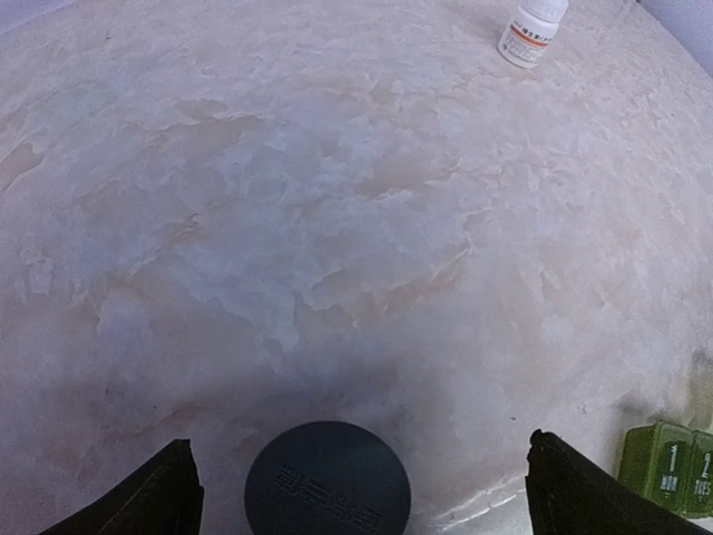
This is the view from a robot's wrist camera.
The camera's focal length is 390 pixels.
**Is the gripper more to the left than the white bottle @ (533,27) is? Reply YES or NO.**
YES.

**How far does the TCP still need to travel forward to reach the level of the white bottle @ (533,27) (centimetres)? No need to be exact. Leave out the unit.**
19

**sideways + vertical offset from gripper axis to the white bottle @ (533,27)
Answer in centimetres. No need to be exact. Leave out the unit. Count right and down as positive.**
[12, -14]

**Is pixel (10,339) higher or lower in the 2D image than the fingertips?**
Higher.

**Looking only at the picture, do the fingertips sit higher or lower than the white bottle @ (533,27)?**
Lower.

